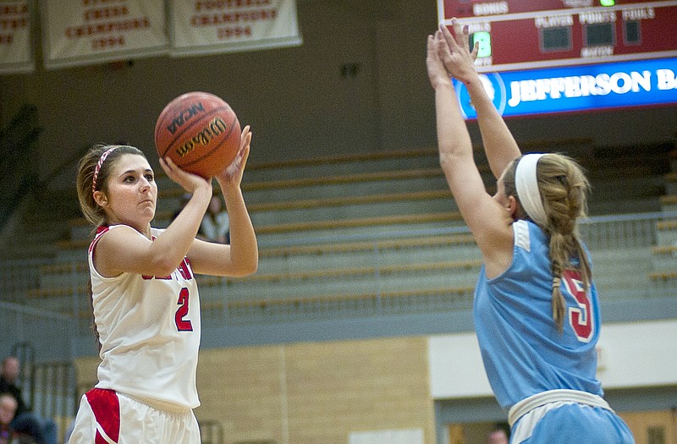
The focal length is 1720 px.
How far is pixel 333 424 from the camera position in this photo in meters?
18.6

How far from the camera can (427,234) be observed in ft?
67.2

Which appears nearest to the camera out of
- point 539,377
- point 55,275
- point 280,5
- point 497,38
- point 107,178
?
point 539,377

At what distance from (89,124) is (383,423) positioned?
929 centimetres

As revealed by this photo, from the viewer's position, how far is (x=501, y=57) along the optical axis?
1236cm

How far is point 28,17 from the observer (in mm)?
17411

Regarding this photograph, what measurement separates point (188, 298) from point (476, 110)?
1018mm

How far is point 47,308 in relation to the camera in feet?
66.3

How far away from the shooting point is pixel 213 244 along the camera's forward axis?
5523mm

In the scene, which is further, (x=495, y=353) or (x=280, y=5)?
(x=280, y=5)

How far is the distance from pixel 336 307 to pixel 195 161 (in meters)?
13.9

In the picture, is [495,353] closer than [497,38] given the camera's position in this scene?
Yes

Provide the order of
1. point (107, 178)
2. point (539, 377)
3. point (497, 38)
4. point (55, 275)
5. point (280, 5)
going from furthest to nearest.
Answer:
1. point (55, 275)
2. point (280, 5)
3. point (497, 38)
4. point (107, 178)
5. point (539, 377)

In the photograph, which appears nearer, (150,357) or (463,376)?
(150,357)

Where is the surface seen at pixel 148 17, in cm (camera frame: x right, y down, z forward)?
(-186, -201, 1684)

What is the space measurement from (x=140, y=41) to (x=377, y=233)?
4679mm

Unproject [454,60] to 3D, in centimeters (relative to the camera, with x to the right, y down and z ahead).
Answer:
(32, -45, 478)

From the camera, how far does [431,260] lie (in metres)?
19.8

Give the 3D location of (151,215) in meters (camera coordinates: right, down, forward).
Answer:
(-0.56, -0.02, 5.18)

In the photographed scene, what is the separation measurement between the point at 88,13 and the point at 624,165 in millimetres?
8522

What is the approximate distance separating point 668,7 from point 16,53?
7422 mm

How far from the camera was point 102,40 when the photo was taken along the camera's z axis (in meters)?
16.9

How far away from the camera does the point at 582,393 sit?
13.8ft
